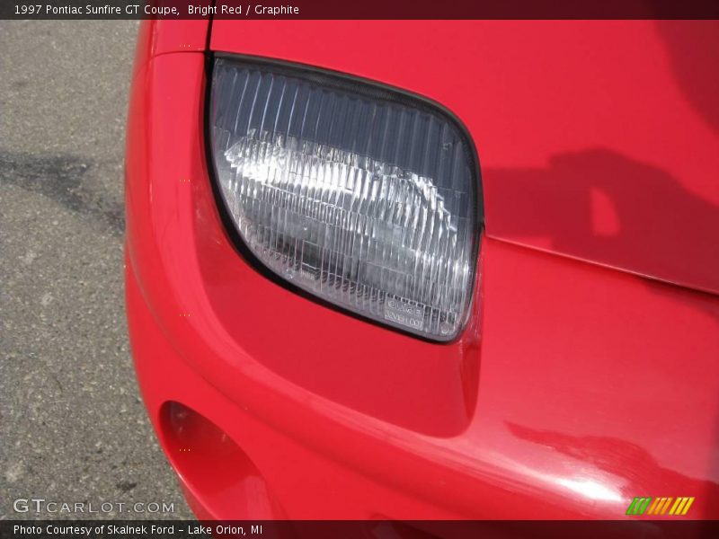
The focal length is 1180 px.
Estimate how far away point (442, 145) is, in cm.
112.3
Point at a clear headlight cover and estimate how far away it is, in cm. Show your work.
Position in the image: (350, 191)
Endpoints: (215, 75), (468, 296)
Span in pixels = √((468 - 215)² + (296 - 75)²) = 336 px
Physical span ≈ 32.0 cm
Depth = focal length × physical span / span in pixels = 1180 × 32.0 / 336 = 112.4 cm
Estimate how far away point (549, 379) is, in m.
1.025
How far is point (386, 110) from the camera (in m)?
1.133
